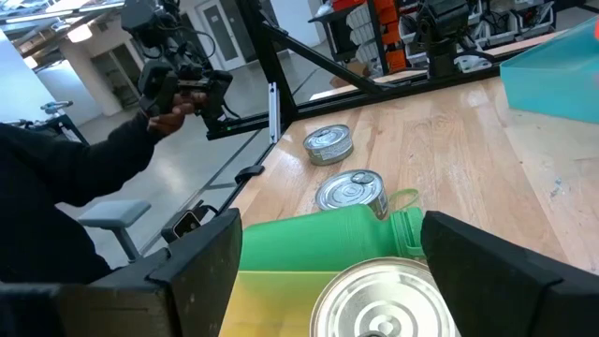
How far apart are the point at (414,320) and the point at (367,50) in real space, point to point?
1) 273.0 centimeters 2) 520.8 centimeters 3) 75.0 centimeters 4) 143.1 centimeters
1
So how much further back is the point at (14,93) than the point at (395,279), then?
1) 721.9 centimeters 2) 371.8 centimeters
2
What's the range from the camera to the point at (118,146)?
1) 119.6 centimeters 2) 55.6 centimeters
2
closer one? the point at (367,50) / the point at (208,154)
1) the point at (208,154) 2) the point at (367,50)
2
